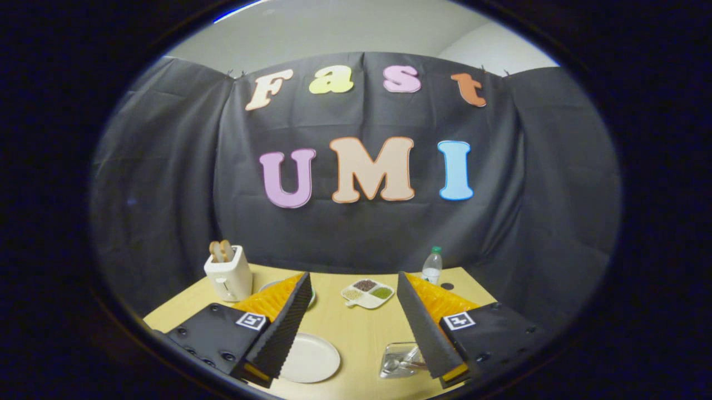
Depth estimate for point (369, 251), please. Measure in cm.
approximately 80.9 cm
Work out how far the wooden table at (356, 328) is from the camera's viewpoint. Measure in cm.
approximately 41.6 cm
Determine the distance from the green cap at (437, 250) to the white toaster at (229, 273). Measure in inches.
approximately 26.3 in
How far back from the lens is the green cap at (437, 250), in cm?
approximately 49.8 cm
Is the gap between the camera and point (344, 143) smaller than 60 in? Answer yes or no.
yes
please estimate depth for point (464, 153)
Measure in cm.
approximately 68.9 cm
